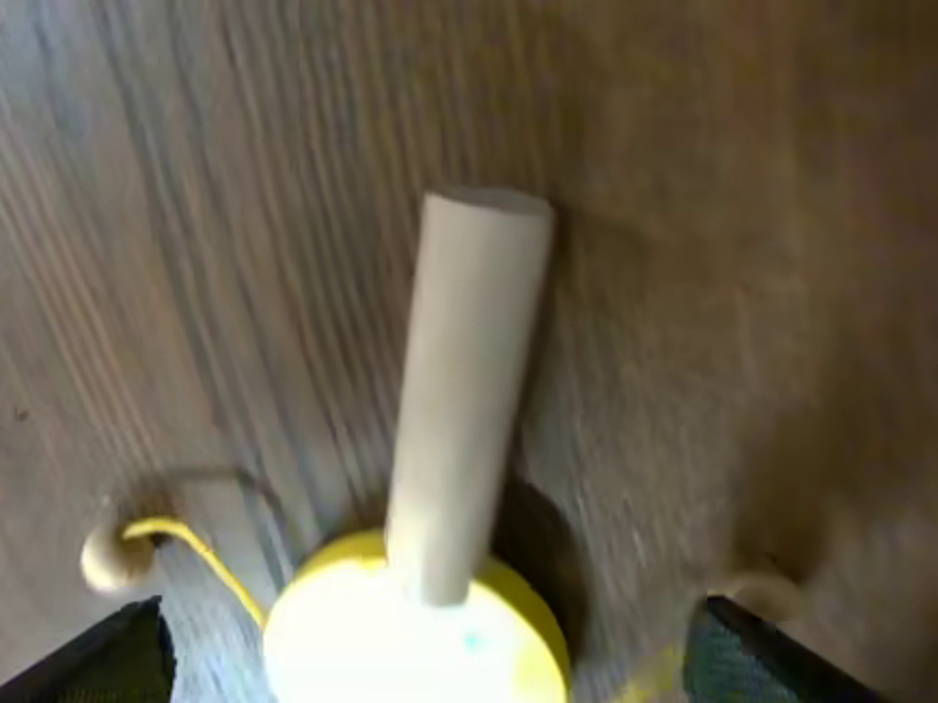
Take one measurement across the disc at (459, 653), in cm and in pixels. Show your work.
Real size: about 5.1 cm
Endpoints: (264, 653), (566, 653)
Size in the image = 566 - 264 = 302 px
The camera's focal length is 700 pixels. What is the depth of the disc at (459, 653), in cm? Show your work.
Distance from the camera = focal length * real size / size in the image = 700 * 5.1 / 302 = 11.8 cm
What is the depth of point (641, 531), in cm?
11.1
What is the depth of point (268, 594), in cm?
12.8
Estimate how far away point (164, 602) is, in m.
0.13
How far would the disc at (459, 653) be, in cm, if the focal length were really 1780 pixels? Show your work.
Distance from the camera = focal length * real size / size in the image = 1780 * 5.1 / 302 = 30.1 cm
